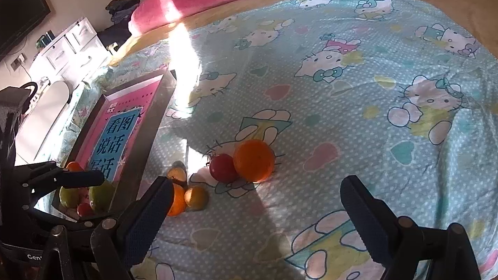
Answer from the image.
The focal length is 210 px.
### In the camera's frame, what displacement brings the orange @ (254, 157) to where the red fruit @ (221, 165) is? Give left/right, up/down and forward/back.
3.4 centimeters to the left, 1.2 centimeters down, 1.4 centimeters forward

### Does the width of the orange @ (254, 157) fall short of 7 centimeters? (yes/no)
yes

